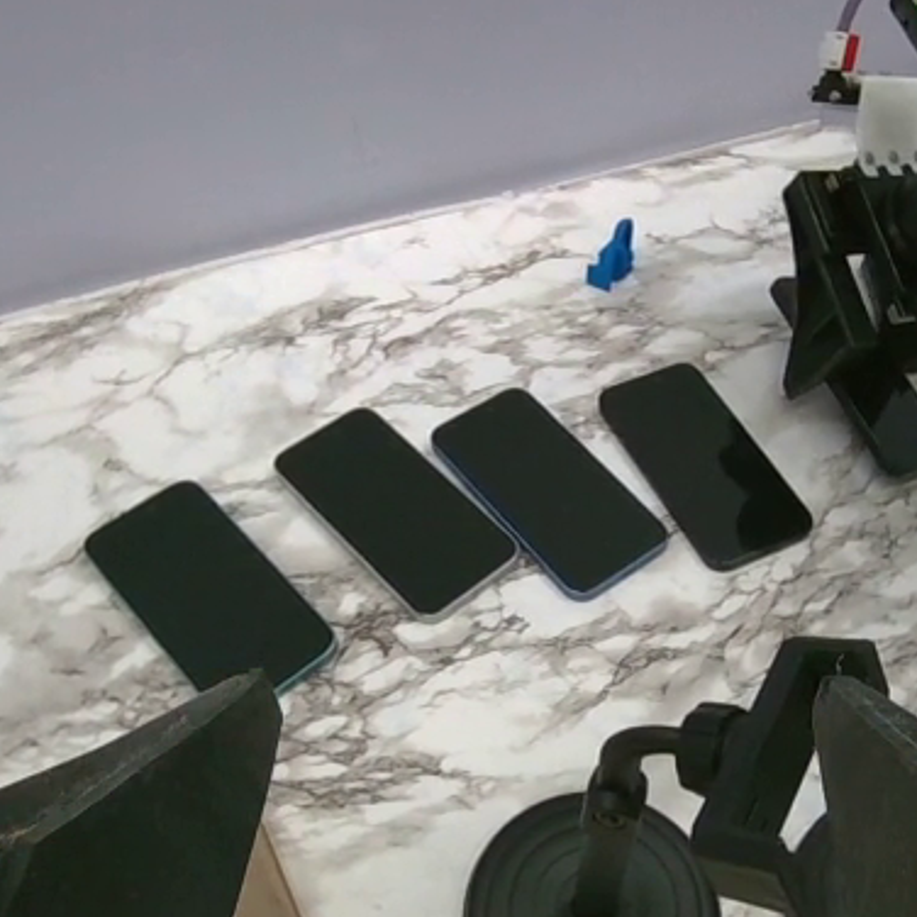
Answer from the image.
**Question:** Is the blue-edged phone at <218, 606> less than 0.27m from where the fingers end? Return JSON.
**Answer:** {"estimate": false}

